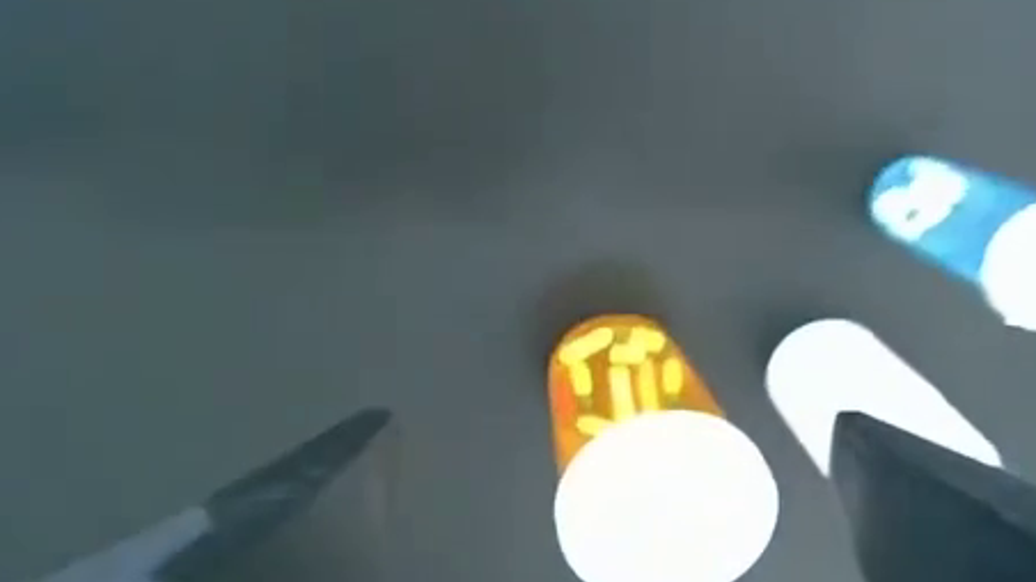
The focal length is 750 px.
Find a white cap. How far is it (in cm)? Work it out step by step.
Location: (668, 486)
Opposite edges: (560, 543), (771, 473)
Size in the image = √((771 - 560)² + (543 - 473)²) = 222 px
Real size ≈ 4.6 cm
Depth = focal length × real size / size in the image = 750 × 4.6 / 222 = 15.5 cm
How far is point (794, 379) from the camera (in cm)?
20.1
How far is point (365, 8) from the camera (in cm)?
17.5
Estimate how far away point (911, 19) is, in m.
0.187
